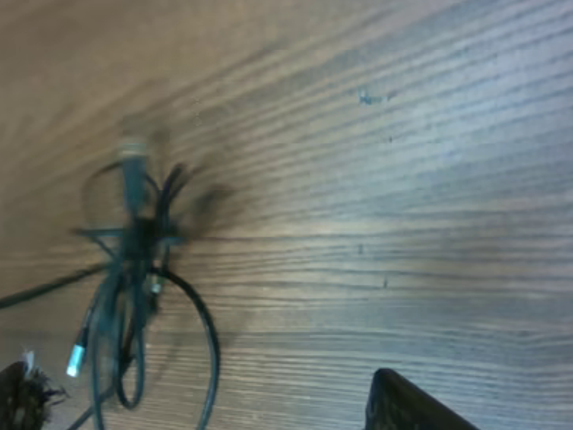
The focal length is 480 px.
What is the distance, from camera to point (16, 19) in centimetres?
38.9

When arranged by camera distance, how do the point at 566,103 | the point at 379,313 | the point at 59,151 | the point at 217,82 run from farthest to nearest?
the point at 59,151 → the point at 217,82 → the point at 379,313 → the point at 566,103

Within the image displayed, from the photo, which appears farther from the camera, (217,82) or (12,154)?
(12,154)

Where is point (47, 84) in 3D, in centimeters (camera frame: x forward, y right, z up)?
(38.1, -20.5, 11.3)

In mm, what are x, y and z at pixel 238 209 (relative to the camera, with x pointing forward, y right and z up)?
(328, -34, 4)

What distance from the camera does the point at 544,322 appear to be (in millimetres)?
273

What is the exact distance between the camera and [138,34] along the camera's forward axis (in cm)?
34.8

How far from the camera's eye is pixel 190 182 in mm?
339

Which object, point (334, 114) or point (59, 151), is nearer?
point (334, 114)

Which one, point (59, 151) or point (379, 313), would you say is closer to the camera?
point (379, 313)

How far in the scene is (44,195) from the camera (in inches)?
15.24

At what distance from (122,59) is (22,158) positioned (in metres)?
0.14

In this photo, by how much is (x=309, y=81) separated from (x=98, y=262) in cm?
21.7

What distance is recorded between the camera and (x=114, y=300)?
36.7 centimetres

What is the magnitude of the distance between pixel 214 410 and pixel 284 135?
20.3 centimetres

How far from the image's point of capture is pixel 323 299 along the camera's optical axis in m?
0.31

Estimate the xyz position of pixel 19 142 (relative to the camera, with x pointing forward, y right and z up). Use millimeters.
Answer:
(395, -239, 65)

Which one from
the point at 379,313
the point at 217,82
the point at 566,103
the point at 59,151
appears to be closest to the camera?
the point at 566,103

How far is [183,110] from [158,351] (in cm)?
18.4

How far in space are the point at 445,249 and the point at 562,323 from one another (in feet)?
0.22

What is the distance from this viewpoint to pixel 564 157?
26.7cm

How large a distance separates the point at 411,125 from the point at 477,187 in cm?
5.0

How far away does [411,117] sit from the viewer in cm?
28.9
